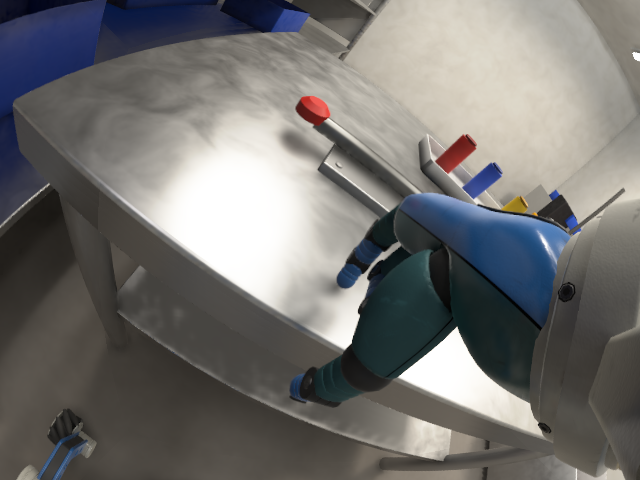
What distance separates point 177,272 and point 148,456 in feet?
2.656

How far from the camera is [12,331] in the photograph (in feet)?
1.501

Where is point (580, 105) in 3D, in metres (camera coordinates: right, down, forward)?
(4.693, -2.423, 3.132)

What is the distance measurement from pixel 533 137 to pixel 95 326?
603.0 centimetres

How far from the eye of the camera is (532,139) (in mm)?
3941

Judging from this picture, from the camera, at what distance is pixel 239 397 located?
0.802 m

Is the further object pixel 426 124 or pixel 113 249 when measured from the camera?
pixel 426 124

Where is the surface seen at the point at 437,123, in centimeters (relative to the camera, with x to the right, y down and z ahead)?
(208.2, -206.4, 443.2)

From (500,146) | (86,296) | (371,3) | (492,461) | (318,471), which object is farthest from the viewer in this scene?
(500,146)

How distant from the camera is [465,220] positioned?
0.079 metres

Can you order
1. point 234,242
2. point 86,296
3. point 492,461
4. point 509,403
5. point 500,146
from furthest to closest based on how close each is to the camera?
point 500,146 > point 86,296 > point 492,461 > point 509,403 > point 234,242

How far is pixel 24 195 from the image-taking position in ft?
1.069

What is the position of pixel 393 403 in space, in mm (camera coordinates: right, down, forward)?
(65, 145, 217)

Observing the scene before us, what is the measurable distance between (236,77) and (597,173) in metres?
6.178

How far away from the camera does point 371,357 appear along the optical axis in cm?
8.9

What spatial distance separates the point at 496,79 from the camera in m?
3.559

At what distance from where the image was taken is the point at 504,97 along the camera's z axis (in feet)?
12.130

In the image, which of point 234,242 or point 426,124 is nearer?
point 234,242

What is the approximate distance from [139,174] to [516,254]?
20.1 centimetres

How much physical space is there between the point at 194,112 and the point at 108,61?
0.129 meters

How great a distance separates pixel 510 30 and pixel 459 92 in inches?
59.55

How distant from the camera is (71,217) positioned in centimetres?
22.7

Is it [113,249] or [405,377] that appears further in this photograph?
[113,249]
